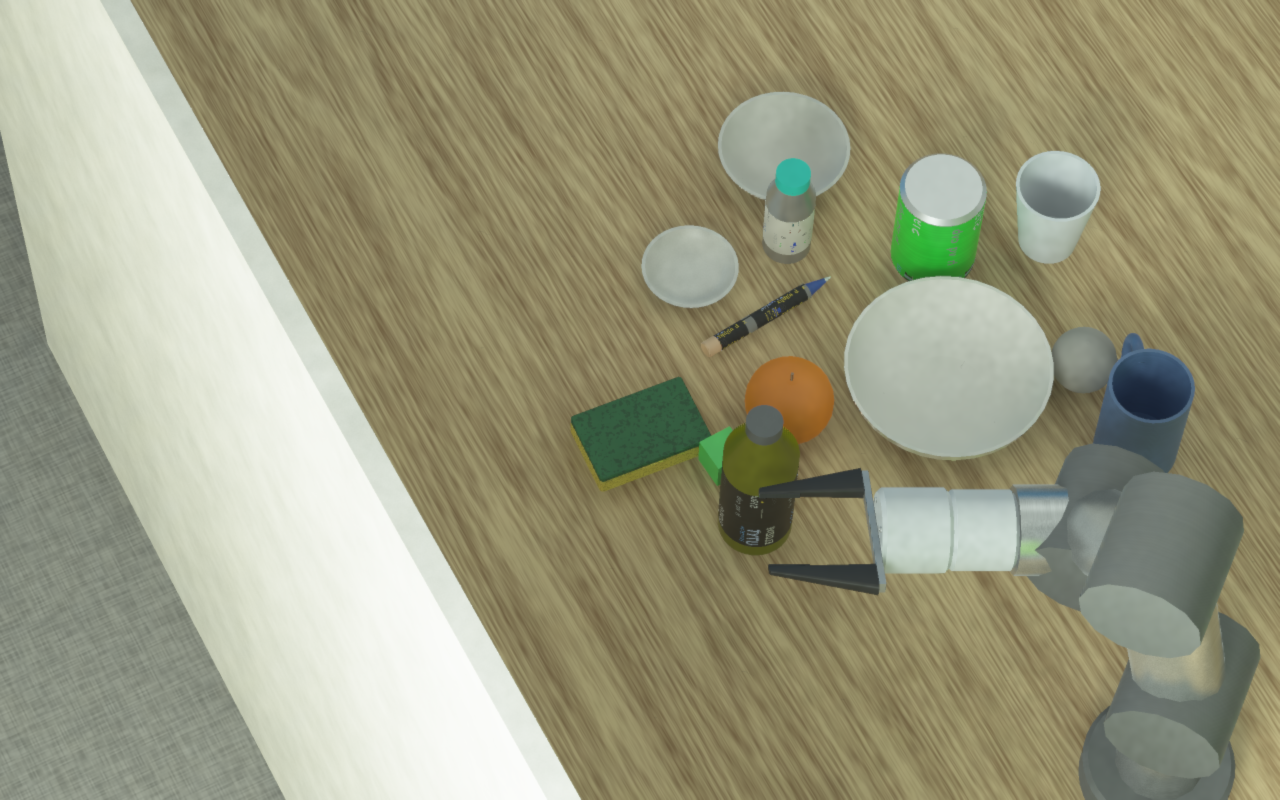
Input: Find the distance between the bowl near column 690, row 266 and the camera. Give it in feet. Roughly is fine.
Output: 11 ft
Input: What's the depth of the marker near column 761, row 317 in this frame (feet)? Roughly is fine.
Output: 11 ft
Input: How far is the bowl near column 690, row 266 from the ball near column 1083, row 359 (feet)? Roughly is fine.
Output: 1 ft
Input: Can you tell me whether the bottle near column 789, row 213 or pixel column 428, row 702 is closer to the camera?
Output: Pixel column 428, row 702
Input: In this picture, how far from the camera is the ball near column 1083, row 359 (feet)? Roughly is fine.
Output: 11 ft
